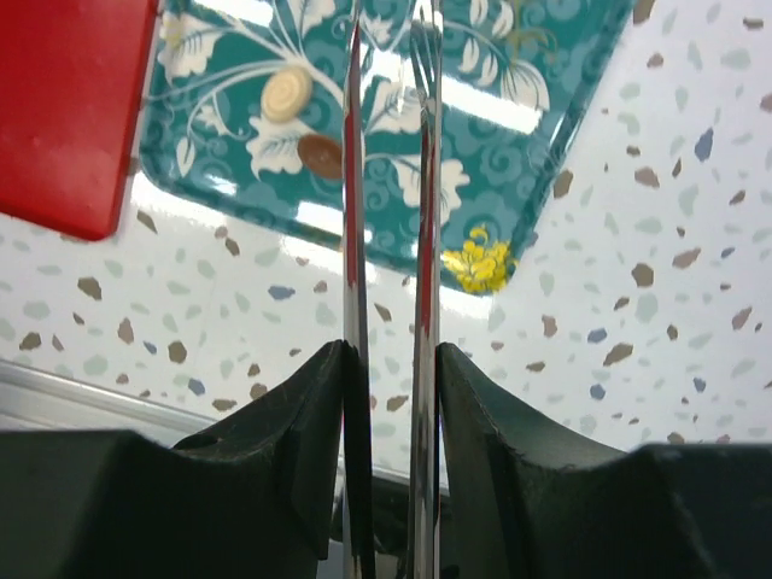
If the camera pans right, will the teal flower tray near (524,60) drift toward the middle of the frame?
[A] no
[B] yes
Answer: B
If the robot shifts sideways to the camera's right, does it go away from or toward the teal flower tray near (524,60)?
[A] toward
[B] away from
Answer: A
